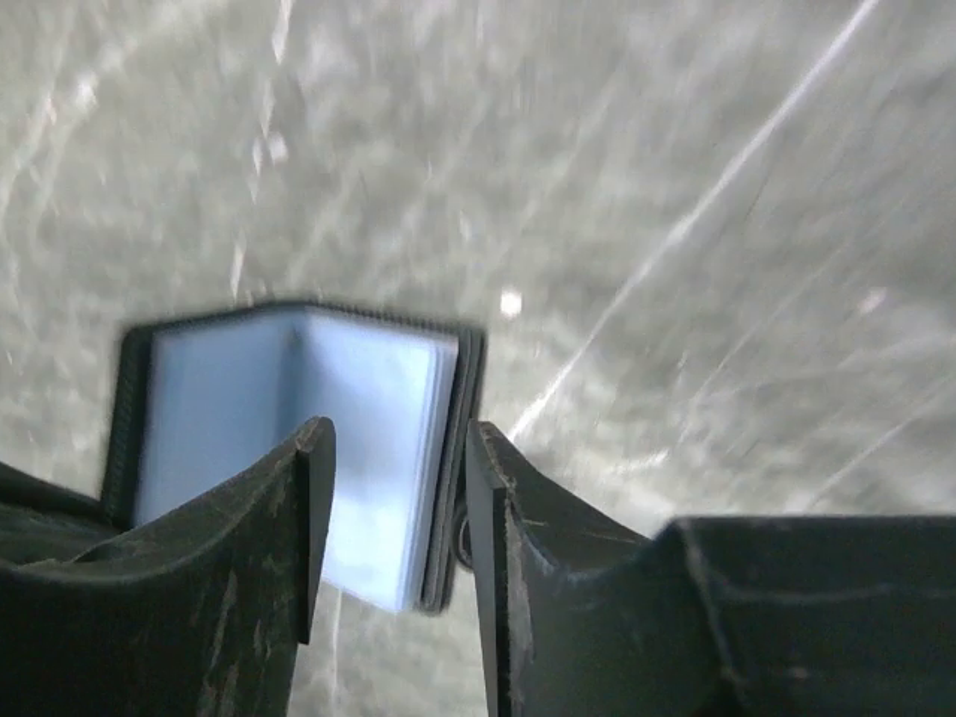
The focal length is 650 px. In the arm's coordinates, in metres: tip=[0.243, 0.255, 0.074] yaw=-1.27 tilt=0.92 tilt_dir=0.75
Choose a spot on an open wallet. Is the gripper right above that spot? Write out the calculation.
Open wallet: at (229, 404)
Spot straight below the gripper: (516, 398)
Offset right in the image ≈ -0.080 m
Offset up in the image ≈ -0.002 m
Image right, in the arm's axes = (cos(yaw), sin(yaw)) = (cos(-1.27), sin(-1.27)) = (0.296, -0.955)
Image up, in the arm's axes = (-sin(yaw), cos(yaw)) = (0.955, 0.296)
Move = offset right · image right + offset up · image up = -0.080 · (0.296, -0.955) + (-0.002) · (0.955, 0.296) = (-0.026, 0.076) m
Goal = tip + move = (0.243, 0.255) + (-0.026, 0.076) = (0.217, 0.331) m
Distance to move = √((-0.026)² + 0.076²) = 0.080 m
Lined up (within 0.02 m)? 0.080 ≥ 0.02, so no
